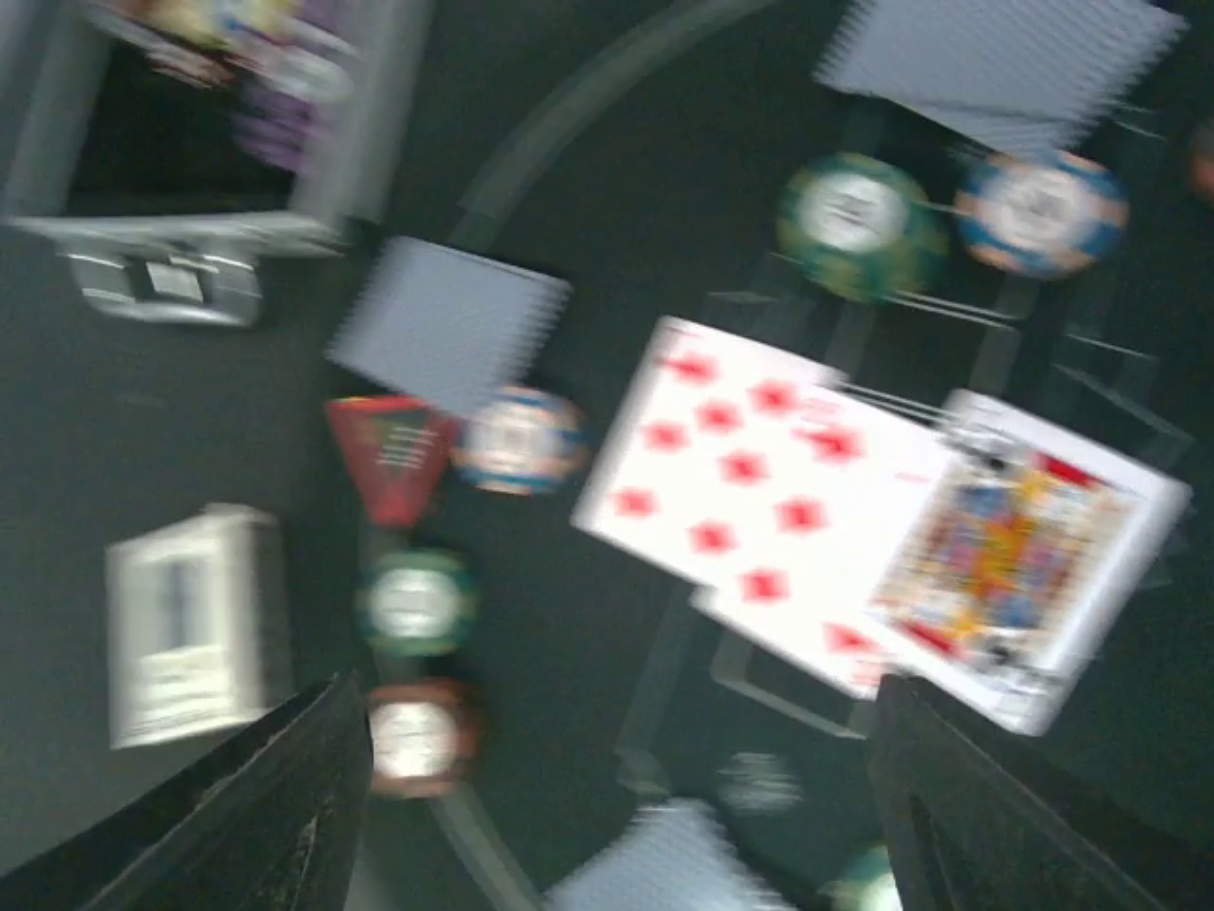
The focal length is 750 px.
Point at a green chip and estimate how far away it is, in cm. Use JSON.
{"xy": [862, 228], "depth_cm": 24.0}
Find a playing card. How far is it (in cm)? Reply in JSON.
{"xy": [1044, 526], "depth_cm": 21.8}
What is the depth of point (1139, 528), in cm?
21.0
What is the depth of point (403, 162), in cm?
34.4
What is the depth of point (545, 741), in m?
0.26
